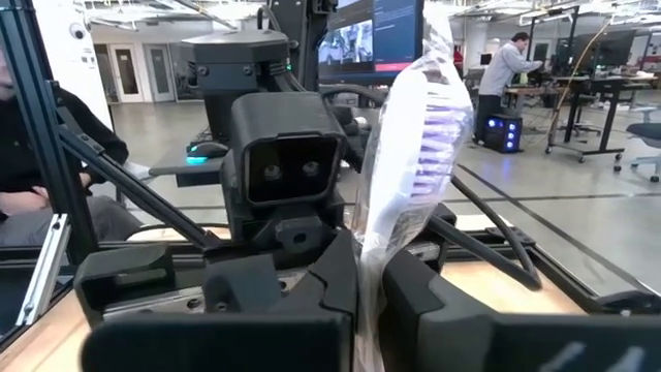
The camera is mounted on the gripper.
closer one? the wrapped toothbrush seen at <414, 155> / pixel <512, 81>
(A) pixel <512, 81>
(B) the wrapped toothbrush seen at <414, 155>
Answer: B
